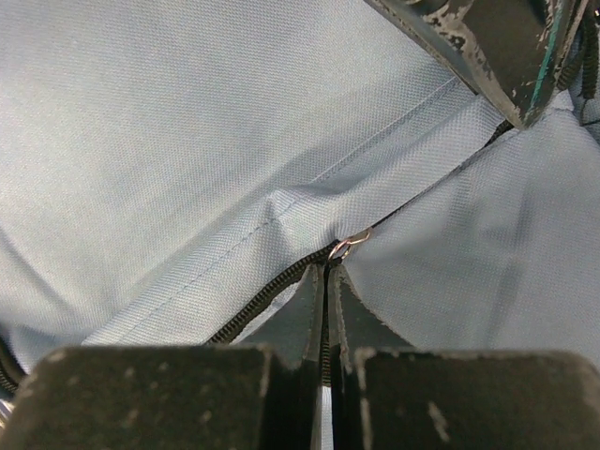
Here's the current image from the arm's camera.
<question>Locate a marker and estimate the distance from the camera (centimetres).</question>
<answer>I can't see the marker here.</answer>
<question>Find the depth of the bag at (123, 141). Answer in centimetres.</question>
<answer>17.6 centimetres</answer>
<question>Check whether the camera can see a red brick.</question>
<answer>no</answer>
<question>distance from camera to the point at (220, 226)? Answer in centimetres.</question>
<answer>17.3 centimetres</answer>
